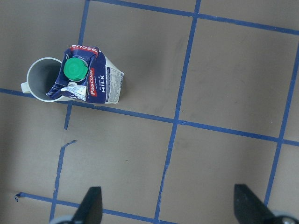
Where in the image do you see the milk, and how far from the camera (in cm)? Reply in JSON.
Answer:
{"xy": [91, 79], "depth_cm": 31.9}

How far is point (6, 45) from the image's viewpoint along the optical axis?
1.655 ft

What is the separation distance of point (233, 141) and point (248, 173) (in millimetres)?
81

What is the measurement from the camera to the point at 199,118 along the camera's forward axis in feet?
1.619

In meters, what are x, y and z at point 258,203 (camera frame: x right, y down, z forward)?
(0.059, 0.050, 0.118)

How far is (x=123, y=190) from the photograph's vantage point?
0.511 m

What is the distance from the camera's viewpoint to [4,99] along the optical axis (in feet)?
1.682

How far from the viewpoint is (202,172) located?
500mm

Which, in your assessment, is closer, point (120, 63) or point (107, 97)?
point (107, 97)

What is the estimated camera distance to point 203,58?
0.486 meters

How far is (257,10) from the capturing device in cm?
47.5

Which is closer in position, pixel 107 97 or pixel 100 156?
pixel 107 97

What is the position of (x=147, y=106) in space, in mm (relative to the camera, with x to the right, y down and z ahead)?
(-7, -13, 497)

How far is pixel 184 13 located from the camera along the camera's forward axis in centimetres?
48.2

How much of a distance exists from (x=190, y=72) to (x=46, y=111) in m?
0.346

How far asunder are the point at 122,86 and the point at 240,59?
0.272 metres

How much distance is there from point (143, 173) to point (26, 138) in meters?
0.289
